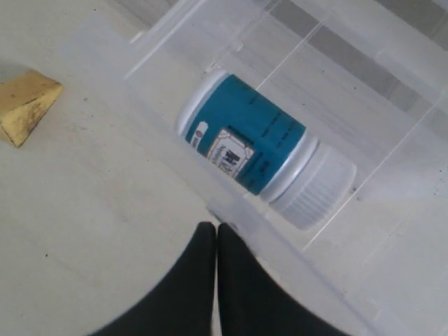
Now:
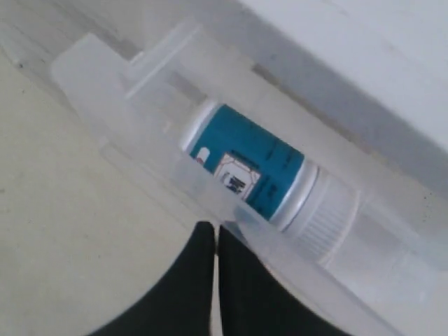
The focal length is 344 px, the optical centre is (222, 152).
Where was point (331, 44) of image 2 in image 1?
out of view
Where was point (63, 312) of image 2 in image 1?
[136, 205]
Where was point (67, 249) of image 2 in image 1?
[136, 154]
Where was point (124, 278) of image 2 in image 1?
[186, 180]
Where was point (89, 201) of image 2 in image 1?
[151, 112]
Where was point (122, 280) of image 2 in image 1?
[184, 181]
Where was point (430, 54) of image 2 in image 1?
out of view
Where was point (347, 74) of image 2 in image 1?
out of view
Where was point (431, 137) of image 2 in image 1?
out of view
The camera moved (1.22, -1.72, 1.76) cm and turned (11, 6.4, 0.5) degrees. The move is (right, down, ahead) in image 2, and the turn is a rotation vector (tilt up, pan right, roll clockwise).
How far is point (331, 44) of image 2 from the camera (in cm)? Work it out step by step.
Same point in image 1: out of view, so can't triangulate
Estimated depth ~ 9.6 cm
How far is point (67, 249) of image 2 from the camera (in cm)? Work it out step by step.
Same point in image 1: (136, 154)
Lens distortion: small
Without the rotation = (136, 154) rotated by (-11, -6.4, -0.5) degrees = (92, 223)
Shift in y = 223 - 249 = -26 px
Pixels from centre = 223 - 152 = 71 px
Depth = (focal length * move down - pixels from centre * move ahead) / shift = (344 * (-1.72) - 71 * 1.76) / (-26) = (-591.68 - 124.96) / (-26) = -716.64 / (-26) = 27.6 cm
